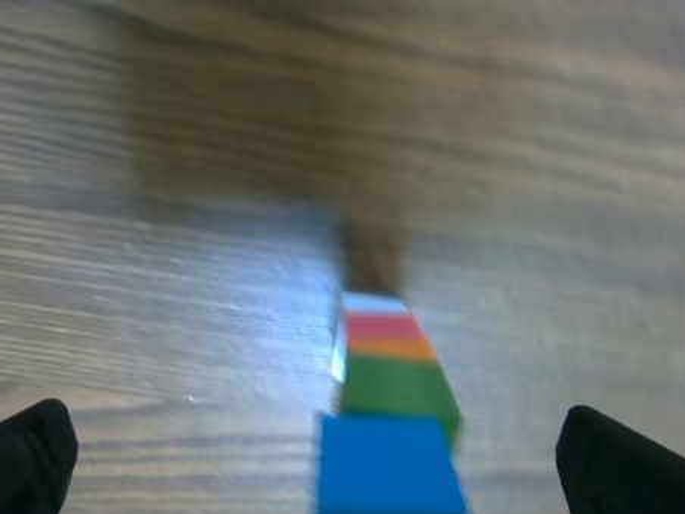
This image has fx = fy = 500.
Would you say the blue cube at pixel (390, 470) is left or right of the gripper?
Right.

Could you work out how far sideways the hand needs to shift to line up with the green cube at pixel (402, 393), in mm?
Right by 20 millimetres.

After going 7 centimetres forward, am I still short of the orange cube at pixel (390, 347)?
No.

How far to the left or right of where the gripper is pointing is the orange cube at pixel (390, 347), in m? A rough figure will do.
Right by 0.02 metres.

